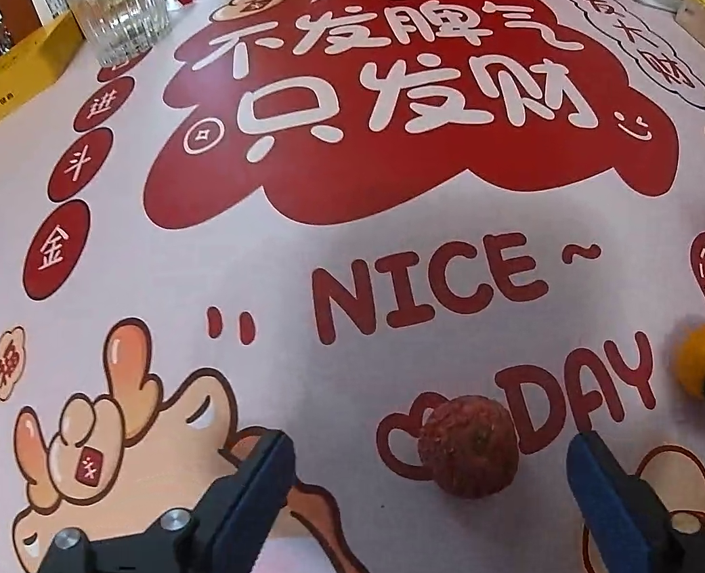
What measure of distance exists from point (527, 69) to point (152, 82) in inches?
10.23

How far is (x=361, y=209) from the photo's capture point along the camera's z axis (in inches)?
7.03

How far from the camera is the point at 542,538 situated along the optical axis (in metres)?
0.111

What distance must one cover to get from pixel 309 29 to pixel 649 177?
0.812 feet

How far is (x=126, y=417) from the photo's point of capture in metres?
0.146

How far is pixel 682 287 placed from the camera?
5.81 inches

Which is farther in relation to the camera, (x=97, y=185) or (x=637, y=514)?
(x=97, y=185)

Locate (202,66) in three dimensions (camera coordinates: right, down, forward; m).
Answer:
(-0.113, -0.158, 0.256)

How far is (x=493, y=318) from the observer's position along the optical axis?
0.150 metres

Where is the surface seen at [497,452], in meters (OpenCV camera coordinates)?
(0.039, 0.046, 0.104)

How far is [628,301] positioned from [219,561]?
0.171 meters

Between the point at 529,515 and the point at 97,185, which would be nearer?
the point at 529,515

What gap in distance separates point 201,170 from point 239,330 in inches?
3.76

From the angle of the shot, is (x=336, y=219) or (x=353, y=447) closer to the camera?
(x=353, y=447)

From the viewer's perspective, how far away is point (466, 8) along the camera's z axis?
0.888ft

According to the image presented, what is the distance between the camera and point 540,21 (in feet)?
0.857

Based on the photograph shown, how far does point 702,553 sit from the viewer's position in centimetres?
3.8

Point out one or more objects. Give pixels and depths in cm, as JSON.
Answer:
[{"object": "bumpy dark-red fruit", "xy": [468, 446], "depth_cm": 10.6}]
